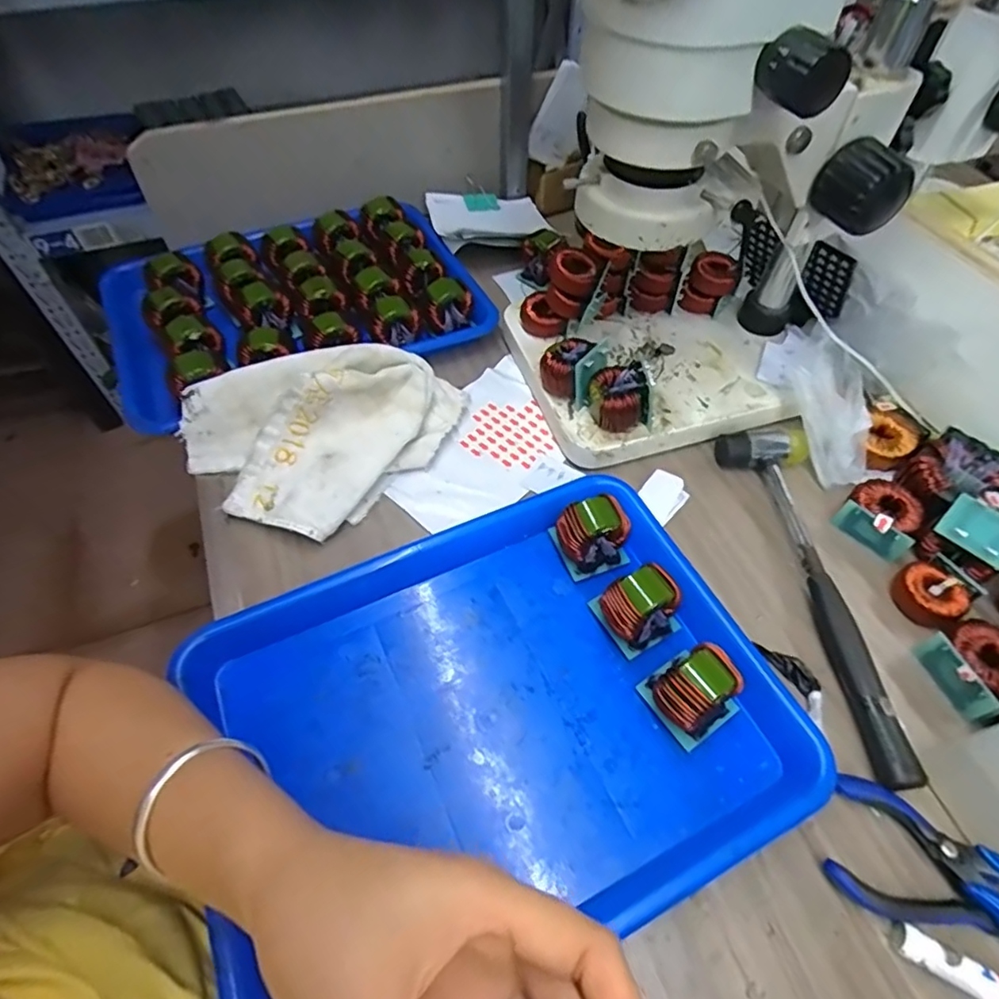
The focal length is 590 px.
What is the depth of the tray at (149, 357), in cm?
55.0
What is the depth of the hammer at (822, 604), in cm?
41.1
